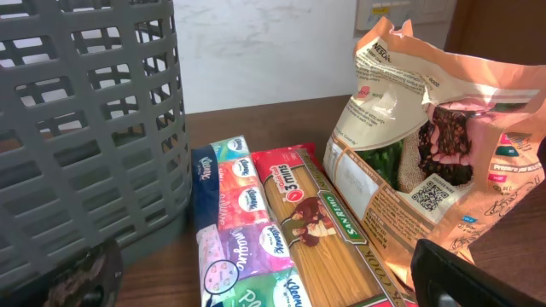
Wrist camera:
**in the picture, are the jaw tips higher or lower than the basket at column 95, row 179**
lower

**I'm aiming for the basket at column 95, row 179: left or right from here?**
left

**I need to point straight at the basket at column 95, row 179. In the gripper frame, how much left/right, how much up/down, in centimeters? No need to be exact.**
left: 14 cm, down: 4 cm

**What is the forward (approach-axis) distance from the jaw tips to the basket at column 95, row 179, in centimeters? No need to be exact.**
11 cm

